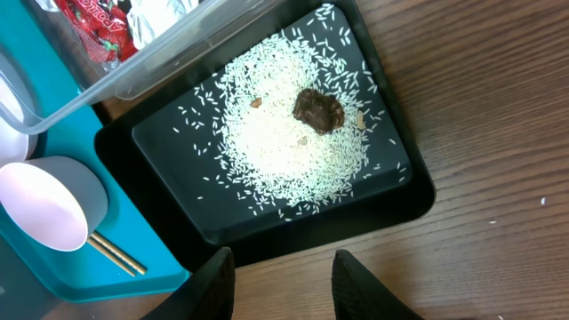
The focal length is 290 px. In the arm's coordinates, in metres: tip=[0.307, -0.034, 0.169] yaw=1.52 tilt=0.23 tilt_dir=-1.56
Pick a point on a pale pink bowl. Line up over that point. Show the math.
Pale pink bowl: at (54, 201)
Where the gripper would land: (327, 121)
Error right in the picture ≈ -0.316 m
Error up in the picture ≈ -0.121 m
Picture right, in the arm's axes = (cos(yaw), sin(yaw)) = (cos(1.52), sin(1.52)) = (0.051, 0.999)
Picture up, in the arm's axes = (-sin(yaw), cos(yaw)) = (-0.999, 0.051)
Move = error right * picture right + error up * picture up = -0.316 * (0.051, 0.999) + (-0.121) * (-0.999, 0.051) = (0.105, -0.322) m
Goal = tip + move = (0.307, -0.034) + (0.105, -0.322) = (0.412, -0.356) m
Distance to move = sqrt(0.105^2 + (-0.322)^2) = 0.339 m
Lined up already (within 0.02 m)? 0.339 >= 0.02, so no
